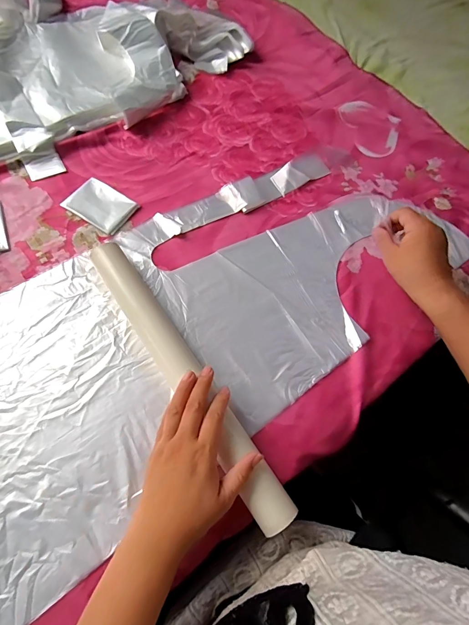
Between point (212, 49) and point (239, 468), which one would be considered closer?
point (239, 468)

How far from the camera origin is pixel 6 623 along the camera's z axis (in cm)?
28.6

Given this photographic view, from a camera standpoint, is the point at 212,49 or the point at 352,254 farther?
the point at 212,49

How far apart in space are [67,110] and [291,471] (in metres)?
0.59

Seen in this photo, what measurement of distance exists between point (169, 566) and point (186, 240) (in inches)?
14.16

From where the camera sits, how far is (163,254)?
44.4 centimetres

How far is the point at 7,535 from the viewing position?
1.017 ft

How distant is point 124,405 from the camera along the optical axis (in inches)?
14.42

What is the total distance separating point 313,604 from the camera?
23.1 centimetres

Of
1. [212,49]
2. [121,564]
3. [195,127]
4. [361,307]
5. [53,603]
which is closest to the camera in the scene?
[121,564]

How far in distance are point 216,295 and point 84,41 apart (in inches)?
20.30

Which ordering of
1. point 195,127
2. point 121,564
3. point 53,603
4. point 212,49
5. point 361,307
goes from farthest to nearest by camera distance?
1. point 212,49
2. point 195,127
3. point 361,307
4. point 53,603
5. point 121,564

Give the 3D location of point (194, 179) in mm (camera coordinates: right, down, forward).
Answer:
(-61, -202, 501)

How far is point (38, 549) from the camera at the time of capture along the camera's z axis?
1.015ft

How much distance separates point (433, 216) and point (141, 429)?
51.7 centimetres

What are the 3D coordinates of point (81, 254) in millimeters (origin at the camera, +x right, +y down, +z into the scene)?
(-200, -76, 431)

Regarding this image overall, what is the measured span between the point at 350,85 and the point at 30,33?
0.56m

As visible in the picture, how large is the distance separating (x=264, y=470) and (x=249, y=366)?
0.12 metres

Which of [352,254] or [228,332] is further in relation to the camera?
[352,254]

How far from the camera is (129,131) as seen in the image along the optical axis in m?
0.52

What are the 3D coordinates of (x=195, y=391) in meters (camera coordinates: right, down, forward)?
(-0.039, 0.079, 0.327)

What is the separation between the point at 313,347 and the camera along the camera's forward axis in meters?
0.41

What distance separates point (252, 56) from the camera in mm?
608
